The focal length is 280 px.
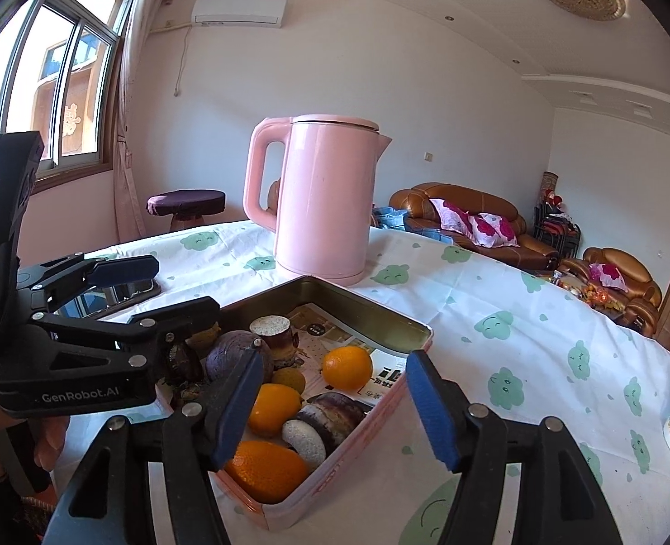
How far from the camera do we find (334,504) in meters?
0.121

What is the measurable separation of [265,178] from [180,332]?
2375 mm

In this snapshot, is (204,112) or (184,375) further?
(204,112)

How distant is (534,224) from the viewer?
3.261 meters

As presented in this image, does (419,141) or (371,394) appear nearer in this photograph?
(371,394)

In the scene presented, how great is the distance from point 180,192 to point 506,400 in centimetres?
233.5

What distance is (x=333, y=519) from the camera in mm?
112

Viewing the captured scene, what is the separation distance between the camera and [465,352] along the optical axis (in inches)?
10.75

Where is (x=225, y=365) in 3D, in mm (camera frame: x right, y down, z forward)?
(-73, 61, 167)

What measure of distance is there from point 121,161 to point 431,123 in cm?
291.5

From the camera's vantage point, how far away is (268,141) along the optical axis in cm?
35.5

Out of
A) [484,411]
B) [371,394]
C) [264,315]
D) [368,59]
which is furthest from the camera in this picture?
[368,59]

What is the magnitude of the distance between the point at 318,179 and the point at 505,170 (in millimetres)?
3767

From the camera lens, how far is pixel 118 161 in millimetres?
1506

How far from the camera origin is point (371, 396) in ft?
0.668

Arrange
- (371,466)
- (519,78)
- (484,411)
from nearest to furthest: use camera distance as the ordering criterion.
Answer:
(484,411) → (371,466) → (519,78)

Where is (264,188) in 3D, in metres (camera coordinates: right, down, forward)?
(-0.616, -0.735, 2.311)

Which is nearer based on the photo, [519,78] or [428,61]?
[428,61]

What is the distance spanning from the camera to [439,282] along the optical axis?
391 mm

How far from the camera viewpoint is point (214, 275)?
0.367 meters

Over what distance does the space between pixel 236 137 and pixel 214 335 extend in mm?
2333

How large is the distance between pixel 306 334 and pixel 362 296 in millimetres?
66

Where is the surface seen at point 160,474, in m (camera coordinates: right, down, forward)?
(-0.107, 0.123, 0.111)
